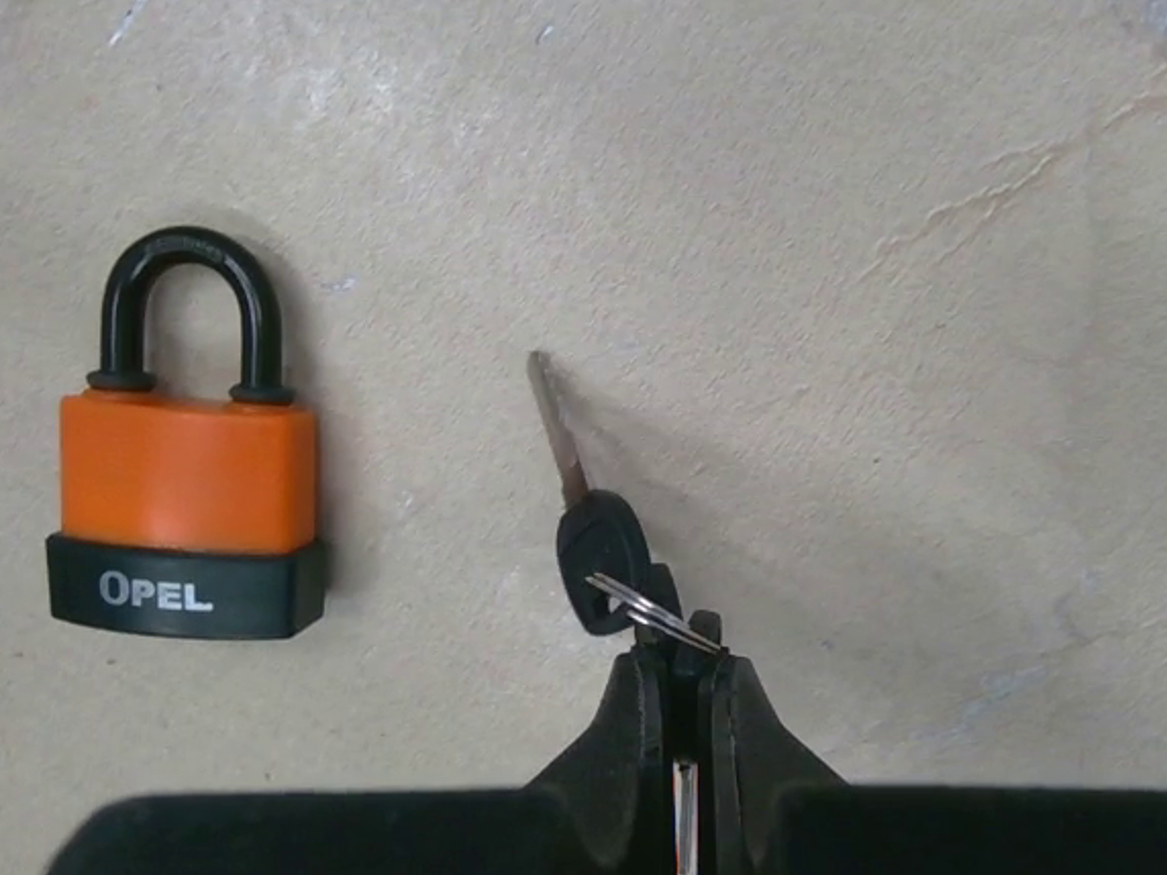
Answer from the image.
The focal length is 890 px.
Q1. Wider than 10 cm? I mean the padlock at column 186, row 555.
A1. No

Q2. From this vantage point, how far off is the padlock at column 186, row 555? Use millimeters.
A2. 154

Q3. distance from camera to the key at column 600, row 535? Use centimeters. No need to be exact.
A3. 15

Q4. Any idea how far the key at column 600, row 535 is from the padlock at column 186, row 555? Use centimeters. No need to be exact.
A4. 7

